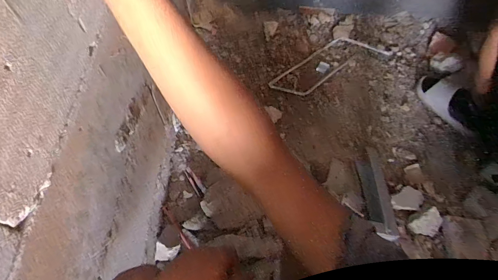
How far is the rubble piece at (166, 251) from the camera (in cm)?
77.2
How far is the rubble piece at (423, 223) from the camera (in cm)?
86.5
